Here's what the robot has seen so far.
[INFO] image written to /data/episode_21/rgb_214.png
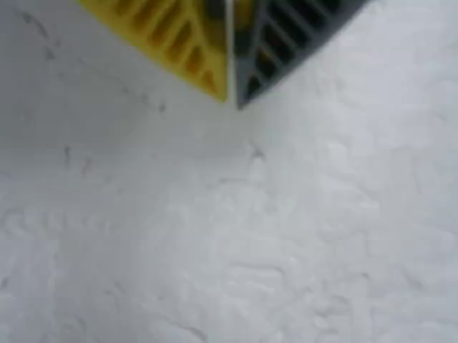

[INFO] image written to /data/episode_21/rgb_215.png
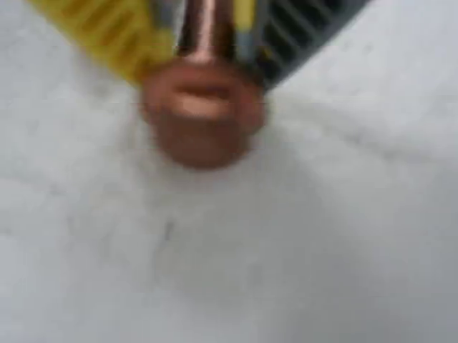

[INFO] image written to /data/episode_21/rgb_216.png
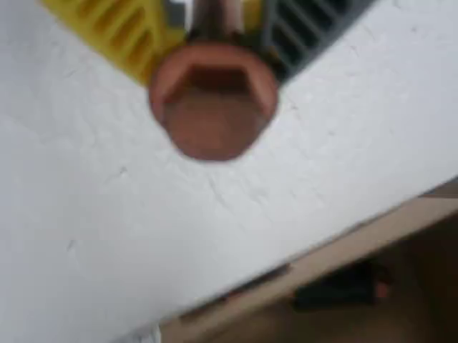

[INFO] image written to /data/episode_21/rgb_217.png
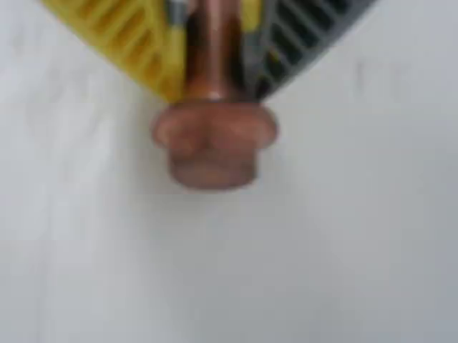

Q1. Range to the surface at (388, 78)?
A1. 11 centimetres

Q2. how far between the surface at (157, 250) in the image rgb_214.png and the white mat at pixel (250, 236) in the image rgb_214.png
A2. 4 centimetres

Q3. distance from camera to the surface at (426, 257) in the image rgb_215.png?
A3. 12 centimetres

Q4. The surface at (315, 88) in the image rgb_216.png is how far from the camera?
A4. 25 centimetres

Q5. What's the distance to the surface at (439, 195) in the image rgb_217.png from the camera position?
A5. 11 centimetres

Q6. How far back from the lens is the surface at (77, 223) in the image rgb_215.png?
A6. 12 centimetres

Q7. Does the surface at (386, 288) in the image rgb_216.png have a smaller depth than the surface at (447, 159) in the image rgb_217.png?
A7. no

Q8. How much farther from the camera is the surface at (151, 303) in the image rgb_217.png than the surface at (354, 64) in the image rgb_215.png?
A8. 5 centimetres

